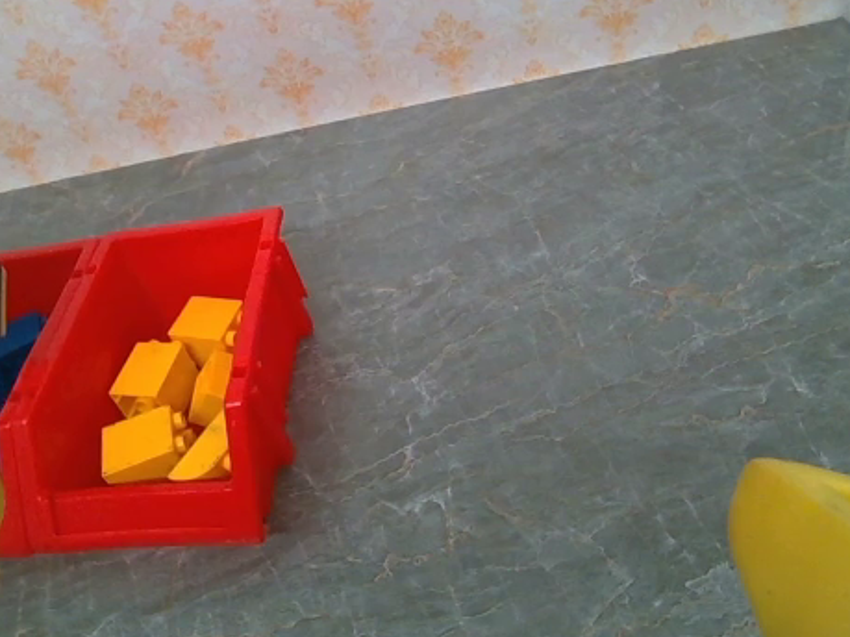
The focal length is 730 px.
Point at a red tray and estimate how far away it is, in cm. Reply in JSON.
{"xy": [110, 293], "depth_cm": 43.1}
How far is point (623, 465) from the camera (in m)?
0.340
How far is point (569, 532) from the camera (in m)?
0.323
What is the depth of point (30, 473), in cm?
34.7
